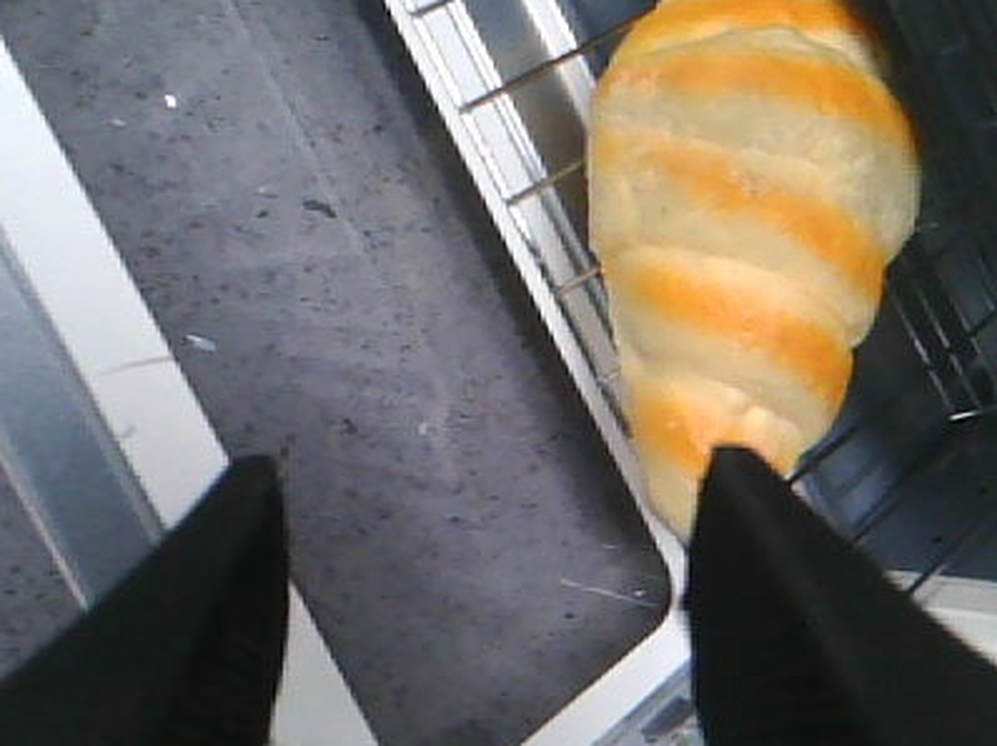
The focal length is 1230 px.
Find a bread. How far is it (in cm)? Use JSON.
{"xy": [755, 158], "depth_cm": 25.8}
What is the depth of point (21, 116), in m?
0.26
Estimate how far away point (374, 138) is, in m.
0.34
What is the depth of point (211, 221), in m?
0.31
